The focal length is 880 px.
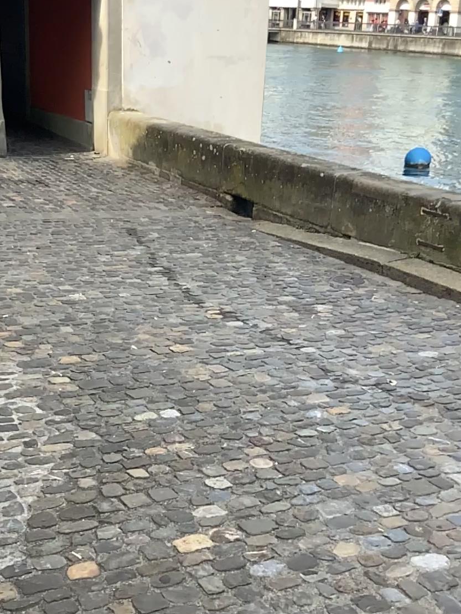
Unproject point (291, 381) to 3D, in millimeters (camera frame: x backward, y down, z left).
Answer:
(-4294, 366, -298)

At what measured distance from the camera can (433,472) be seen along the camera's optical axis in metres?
3.45

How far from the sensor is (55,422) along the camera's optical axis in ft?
11.8

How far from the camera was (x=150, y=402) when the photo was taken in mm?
3893

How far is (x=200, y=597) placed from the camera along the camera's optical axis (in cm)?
249

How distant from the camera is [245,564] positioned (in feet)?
8.78

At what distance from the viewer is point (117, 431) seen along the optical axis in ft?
11.7

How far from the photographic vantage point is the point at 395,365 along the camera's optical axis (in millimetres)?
4666

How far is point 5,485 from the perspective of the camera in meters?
3.05

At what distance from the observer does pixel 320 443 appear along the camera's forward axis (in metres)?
3.63
